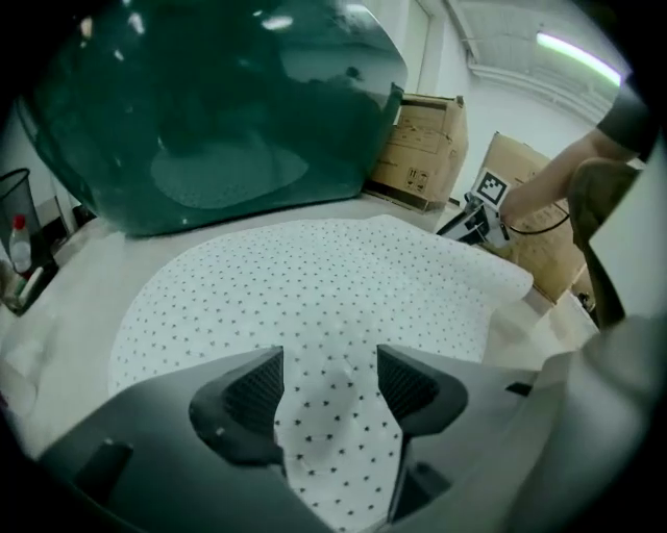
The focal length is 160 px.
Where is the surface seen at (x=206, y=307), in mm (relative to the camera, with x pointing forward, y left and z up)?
(131, 127, -40)

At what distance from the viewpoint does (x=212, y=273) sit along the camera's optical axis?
0.167 meters

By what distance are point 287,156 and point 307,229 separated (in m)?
0.159

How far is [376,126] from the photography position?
382mm

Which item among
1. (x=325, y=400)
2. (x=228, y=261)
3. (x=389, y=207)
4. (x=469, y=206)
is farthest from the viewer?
(x=389, y=207)

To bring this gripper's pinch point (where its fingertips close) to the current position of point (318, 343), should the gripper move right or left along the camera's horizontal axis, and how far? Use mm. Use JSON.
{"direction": "left", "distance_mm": 21}

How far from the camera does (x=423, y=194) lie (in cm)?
61.3

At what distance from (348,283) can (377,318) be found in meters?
0.058

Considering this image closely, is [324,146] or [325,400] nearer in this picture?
[325,400]

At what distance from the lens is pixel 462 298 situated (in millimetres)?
216

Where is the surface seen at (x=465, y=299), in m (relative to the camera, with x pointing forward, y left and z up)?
(0.216, -0.223, -0.053)

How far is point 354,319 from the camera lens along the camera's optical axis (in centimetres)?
15.7

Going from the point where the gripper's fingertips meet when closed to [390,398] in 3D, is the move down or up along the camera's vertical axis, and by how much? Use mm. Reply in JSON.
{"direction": "down", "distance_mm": 37}

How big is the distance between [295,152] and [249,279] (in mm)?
275

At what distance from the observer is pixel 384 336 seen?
0.145 m

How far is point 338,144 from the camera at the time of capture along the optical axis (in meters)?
0.338

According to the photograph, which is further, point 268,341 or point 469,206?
point 469,206

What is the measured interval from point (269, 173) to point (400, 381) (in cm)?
36.3

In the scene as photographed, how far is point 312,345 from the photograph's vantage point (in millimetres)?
128

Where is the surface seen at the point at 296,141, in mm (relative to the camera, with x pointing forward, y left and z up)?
(261, 73, 256)

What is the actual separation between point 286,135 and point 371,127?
29.8 centimetres

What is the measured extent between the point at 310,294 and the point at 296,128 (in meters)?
0.310

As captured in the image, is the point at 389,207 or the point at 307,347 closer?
the point at 307,347

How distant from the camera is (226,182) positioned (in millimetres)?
225

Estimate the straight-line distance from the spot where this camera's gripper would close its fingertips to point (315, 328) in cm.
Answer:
4.0

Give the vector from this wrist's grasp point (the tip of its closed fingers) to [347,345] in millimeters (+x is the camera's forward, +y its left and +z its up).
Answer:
(23, -5, -16)

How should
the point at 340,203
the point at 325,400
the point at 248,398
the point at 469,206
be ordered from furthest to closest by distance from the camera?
the point at 340,203 → the point at 469,206 → the point at 325,400 → the point at 248,398
